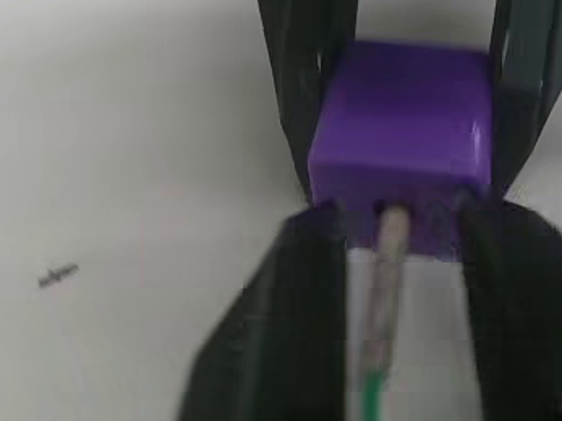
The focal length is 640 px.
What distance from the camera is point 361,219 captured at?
0.114 m

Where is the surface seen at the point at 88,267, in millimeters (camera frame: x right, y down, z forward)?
(-38, 11, 132)

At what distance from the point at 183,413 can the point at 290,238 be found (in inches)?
1.01

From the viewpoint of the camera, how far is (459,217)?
0.084m

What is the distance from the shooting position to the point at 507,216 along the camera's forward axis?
8.0cm

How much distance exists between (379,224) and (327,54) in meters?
0.032

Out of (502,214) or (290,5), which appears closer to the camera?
(502,214)

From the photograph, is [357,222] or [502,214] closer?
[502,214]

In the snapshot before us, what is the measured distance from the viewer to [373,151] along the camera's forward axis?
10.4 centimetres

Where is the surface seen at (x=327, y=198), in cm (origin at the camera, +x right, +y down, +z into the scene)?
(0.8, -0.2, 11.2)

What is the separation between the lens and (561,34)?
0.321 ft

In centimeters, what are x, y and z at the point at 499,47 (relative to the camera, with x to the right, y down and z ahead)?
(3.7, -2.8, 10.5)

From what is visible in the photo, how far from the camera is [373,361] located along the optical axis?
10.1 centimetres

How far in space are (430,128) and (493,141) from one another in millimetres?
13

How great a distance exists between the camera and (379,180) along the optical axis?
105mm

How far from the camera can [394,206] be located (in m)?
0.109

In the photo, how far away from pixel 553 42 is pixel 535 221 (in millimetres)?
37

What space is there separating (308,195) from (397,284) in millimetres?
28

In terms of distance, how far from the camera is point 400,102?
0.360 feet
